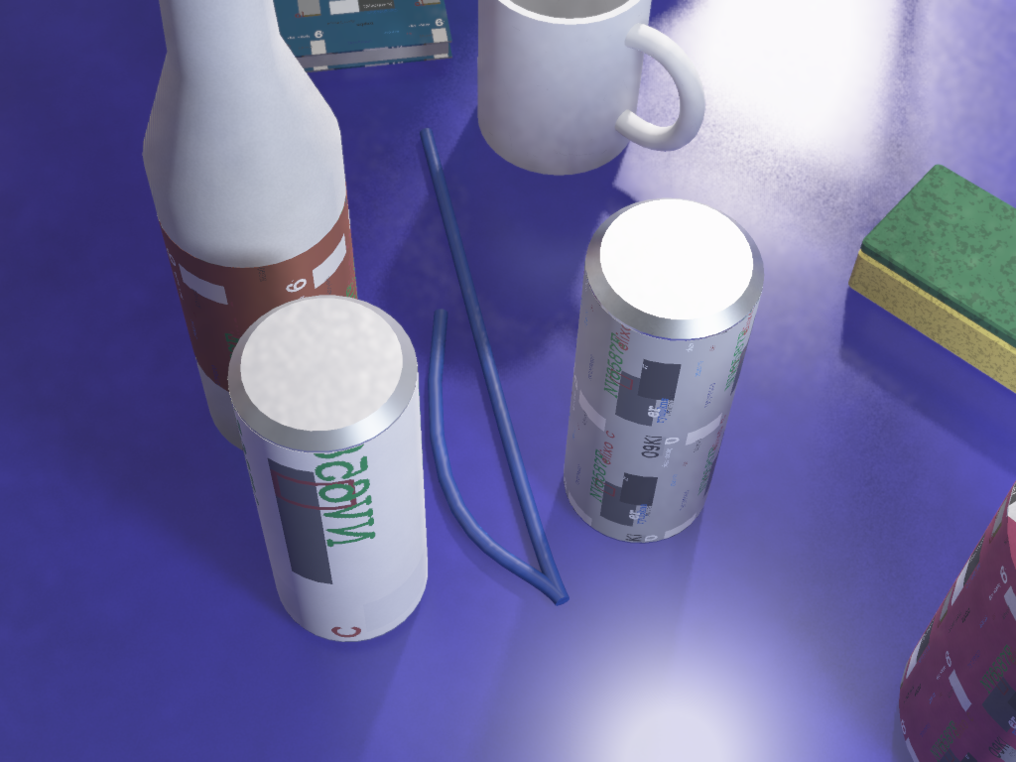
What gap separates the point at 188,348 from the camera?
1.914 ft

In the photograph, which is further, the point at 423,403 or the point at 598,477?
the point at 423,403

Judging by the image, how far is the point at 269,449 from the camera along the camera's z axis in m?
0.414

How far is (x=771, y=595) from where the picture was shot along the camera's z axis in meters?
0.530

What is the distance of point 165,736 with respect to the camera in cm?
49.7

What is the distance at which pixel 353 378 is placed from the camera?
16.40 inches

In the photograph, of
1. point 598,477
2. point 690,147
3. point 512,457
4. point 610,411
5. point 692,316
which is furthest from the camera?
point 690,147

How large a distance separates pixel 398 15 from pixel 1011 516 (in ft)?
1.259

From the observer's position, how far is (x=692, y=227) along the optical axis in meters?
0.449

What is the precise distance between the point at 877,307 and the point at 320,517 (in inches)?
10.59

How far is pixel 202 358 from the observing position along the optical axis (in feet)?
1.705

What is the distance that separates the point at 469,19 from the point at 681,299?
0.299m

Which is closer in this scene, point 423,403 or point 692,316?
point 692,316

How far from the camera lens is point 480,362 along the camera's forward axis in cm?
57.8

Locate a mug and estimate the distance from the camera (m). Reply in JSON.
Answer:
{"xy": [575, 82], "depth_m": 0.592}

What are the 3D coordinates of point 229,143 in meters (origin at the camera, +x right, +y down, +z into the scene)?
(-0.079, -0.067, 0.427)

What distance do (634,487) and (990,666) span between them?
0.132 m

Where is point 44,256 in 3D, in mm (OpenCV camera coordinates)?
(-187, -50, 607)
